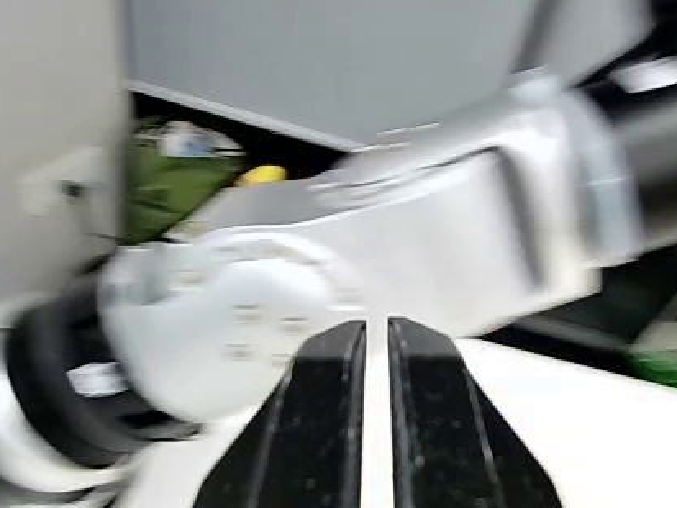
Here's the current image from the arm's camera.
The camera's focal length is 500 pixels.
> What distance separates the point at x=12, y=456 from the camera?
7.1 inches
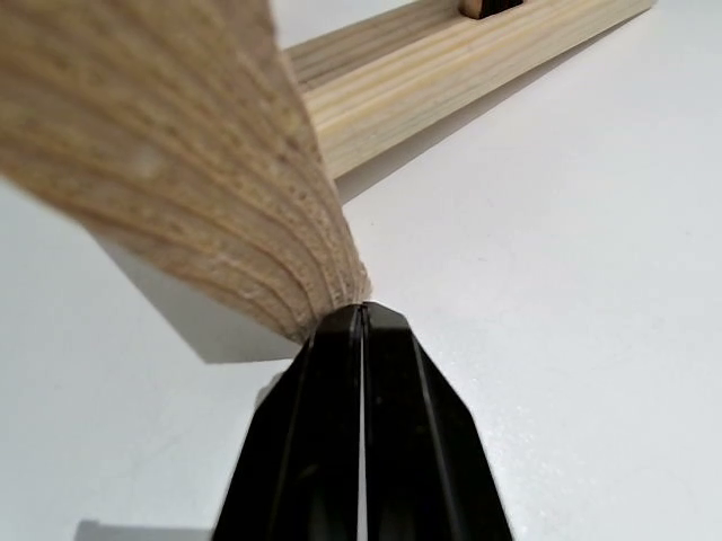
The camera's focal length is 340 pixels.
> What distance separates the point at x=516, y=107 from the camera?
6.0 inches
